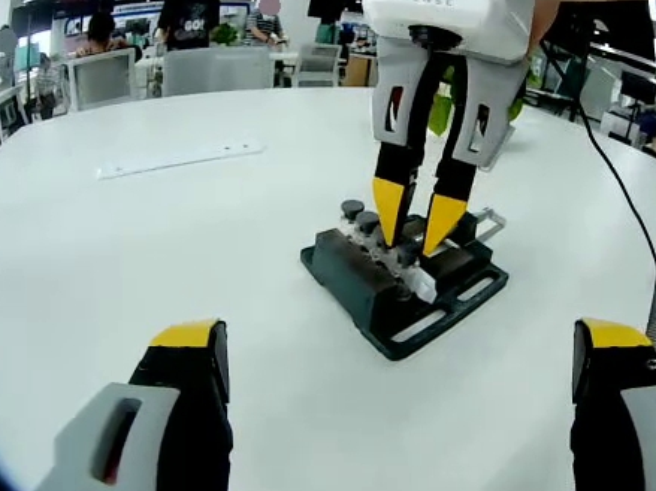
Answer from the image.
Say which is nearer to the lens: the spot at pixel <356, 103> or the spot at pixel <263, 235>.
the spot at pixel <263, 235>
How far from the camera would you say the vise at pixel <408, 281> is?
approx. 8.3 in
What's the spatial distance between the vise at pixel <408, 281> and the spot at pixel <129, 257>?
approx. 10.3 in
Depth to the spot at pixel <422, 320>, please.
approx. 9.1 in
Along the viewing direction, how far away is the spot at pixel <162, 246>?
approx. 11.4 in
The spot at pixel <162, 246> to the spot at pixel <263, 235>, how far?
approx. 4.3 in
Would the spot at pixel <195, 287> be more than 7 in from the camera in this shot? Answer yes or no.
yes
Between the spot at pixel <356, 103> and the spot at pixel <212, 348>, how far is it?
approx. 37.4 in
